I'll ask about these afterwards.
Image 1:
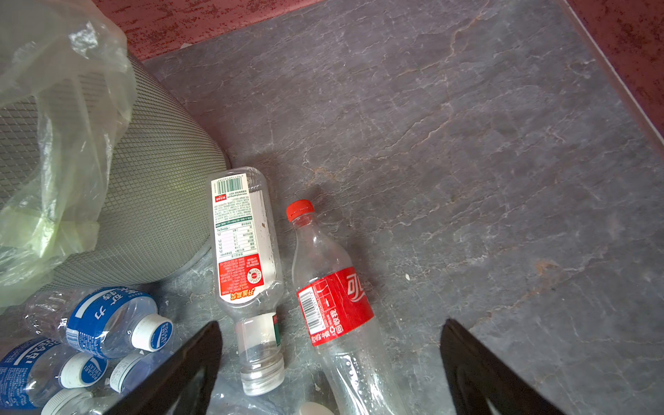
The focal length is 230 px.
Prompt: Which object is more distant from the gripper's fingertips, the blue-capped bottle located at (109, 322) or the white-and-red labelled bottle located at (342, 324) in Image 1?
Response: blue-capped bottle

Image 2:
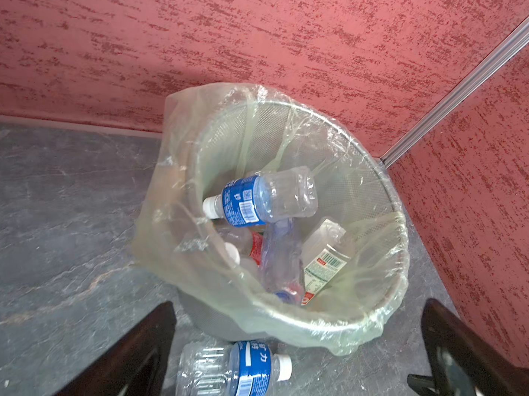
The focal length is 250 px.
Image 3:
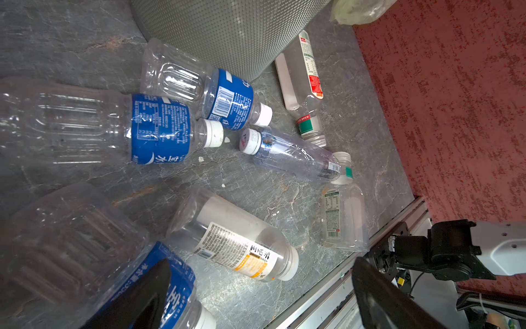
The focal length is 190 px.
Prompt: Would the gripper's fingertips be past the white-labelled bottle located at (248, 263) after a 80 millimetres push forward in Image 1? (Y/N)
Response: N.

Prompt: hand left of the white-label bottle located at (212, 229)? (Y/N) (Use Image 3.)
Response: N.

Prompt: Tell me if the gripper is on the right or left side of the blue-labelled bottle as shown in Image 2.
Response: right

